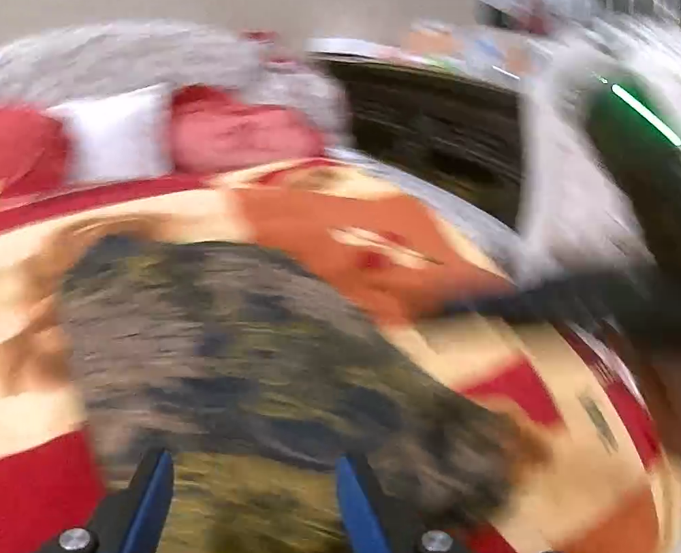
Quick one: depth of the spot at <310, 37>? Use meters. 1.43m
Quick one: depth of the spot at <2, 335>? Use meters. 0.25m
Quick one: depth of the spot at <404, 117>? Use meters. 1.25m
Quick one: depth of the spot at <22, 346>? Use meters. 0.24m
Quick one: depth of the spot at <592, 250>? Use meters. 0.61m
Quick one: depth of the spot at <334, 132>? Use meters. 1.24m
